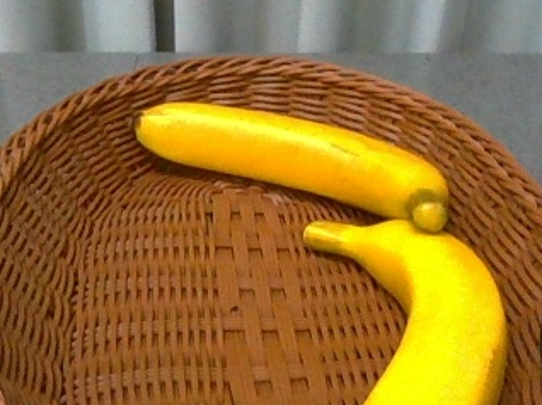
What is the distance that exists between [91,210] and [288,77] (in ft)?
0.49

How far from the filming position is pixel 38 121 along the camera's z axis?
349mm

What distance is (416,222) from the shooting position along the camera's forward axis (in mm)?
322

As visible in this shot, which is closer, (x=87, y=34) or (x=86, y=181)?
(x=86, y=181)

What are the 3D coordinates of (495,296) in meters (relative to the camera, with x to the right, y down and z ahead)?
(0.089, 0.038, 0.285)

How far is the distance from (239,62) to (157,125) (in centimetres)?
7.4

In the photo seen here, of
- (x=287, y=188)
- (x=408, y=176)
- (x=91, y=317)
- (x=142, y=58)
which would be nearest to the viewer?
(x=91, y=317)

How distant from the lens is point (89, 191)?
0.37m

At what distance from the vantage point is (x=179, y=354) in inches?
11.57

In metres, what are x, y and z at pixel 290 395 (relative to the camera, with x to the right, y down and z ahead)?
(0.007, 0.079, 0.283)

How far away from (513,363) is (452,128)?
135mm

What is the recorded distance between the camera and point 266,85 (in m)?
0.43

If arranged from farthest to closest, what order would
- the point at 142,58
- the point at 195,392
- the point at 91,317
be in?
the point at 142,58, the point at 91,317, the point at 195,392

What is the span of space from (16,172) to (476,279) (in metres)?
0.21

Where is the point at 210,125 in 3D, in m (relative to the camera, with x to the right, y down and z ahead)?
(-0.035, -0.045, 0.387)

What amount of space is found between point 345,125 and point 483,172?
0.329 feet

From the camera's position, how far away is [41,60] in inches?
23.43

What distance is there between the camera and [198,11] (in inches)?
24.88

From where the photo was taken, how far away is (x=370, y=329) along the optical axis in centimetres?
31.8

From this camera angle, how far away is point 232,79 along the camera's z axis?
0.42 meters

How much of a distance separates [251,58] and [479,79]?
26.0 centimetres

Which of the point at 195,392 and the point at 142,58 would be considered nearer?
the point at 195,392

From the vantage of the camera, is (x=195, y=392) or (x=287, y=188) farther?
(x=287, y=188)
